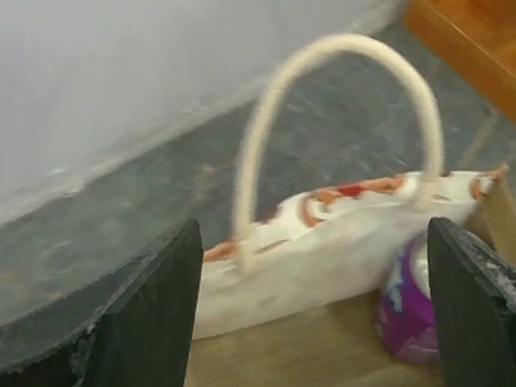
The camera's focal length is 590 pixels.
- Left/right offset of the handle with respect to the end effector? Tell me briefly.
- Best guess: 0.9cm right.
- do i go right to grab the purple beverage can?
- Yes.
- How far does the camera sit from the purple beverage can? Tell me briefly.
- Its depth is about 36.8cm.
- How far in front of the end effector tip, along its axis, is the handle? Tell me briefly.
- 13.6cm.
